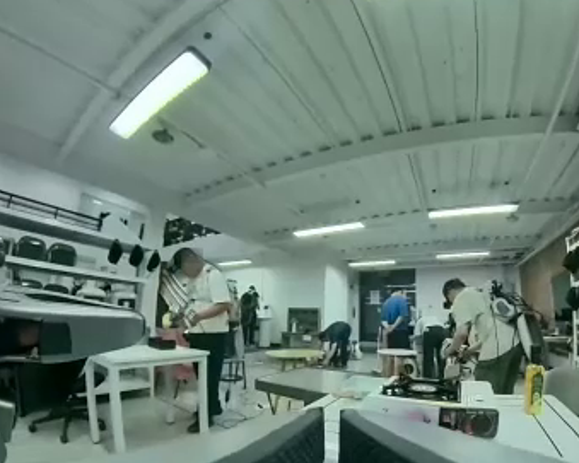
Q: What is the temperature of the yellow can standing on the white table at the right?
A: It cannot be determined from the photo.
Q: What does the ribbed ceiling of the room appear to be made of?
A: Painted metal sheeting.
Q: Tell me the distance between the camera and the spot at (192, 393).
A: In this image, the depth of the spot at (192, 393) is roughly 3.0 meters.
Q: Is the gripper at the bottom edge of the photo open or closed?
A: Nearly closed, with a narrow gap.
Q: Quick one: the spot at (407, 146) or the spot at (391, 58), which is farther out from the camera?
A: Between the spot at (391, 58) and the spot at (407, 146), the one lying at greater depth is the spot at (407, 146).
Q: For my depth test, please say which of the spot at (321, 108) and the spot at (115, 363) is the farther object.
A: Between the spot at (321, 108) and the spot at (115, 363), the object deeper in the scene is the spot at (321, 108).
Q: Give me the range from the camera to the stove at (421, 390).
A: The range from the camera to the stove at (421, 390) is 0.6 meters.
